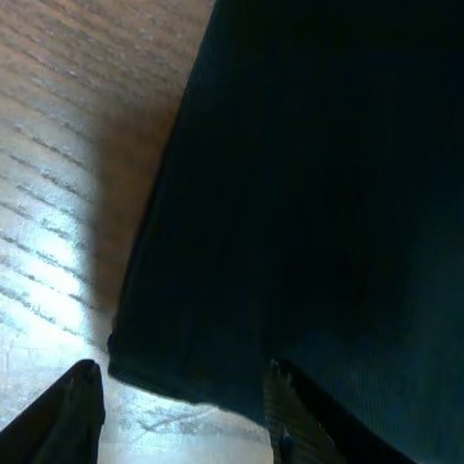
**Can you see if the navy garment at (366, 240) is left of the fingertips? True or false?**
False

**If we only count the gripper's forward direction, how far is the navy garment at (366, 240) from the fingertips, in cm? Leave out the unit.**
2.2

**What up/down adjustment of the end effector, in its own frame, centers it on the navy garment at (366, 240), in cm? Leave out the unit. Use signs: + is down.**
-2.5

